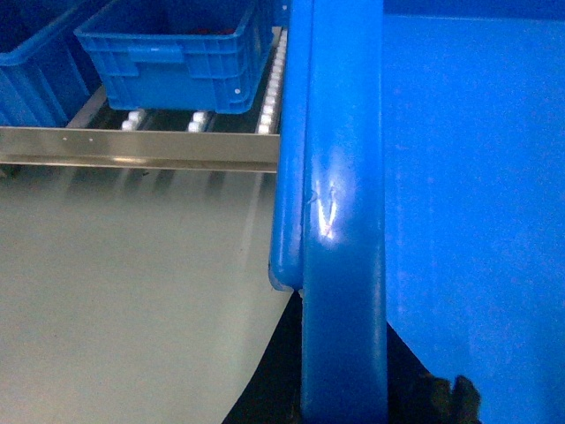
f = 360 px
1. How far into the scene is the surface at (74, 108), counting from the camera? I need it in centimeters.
~78.4 centimeters
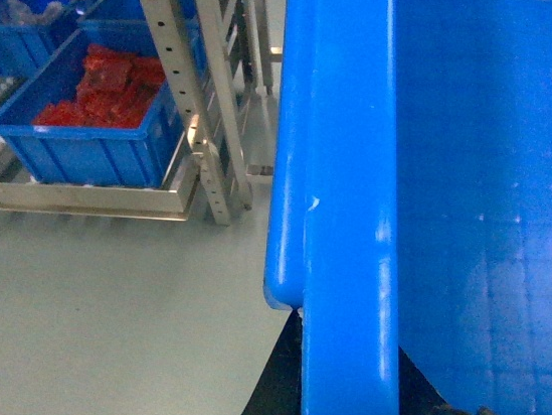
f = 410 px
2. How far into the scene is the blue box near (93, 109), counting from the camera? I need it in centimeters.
~107.4 centimeters
